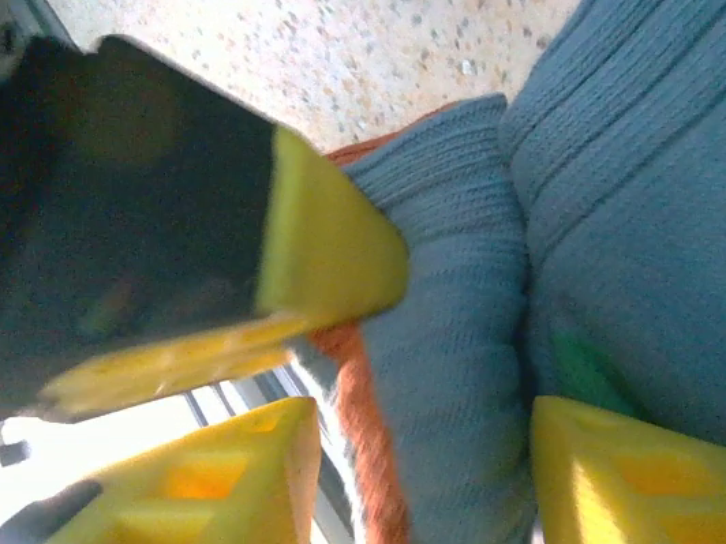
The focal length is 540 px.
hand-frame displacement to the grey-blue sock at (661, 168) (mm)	right: 42 / up: 39 / forward: 22
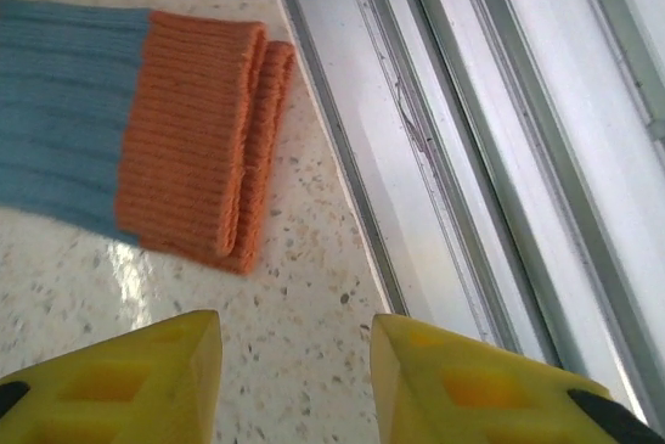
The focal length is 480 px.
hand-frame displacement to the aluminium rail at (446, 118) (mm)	right: 51 / up: 15 / forward: 83
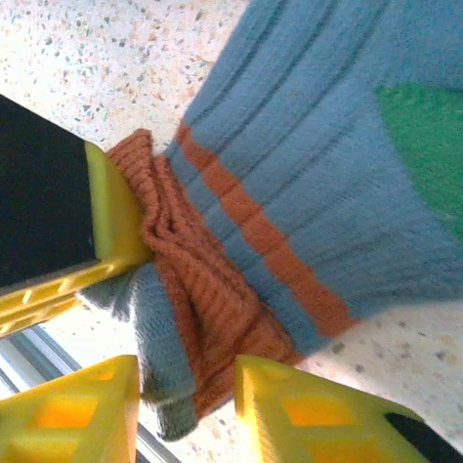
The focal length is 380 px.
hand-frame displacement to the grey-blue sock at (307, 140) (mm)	right: 31 / up: 50 / forward: 29
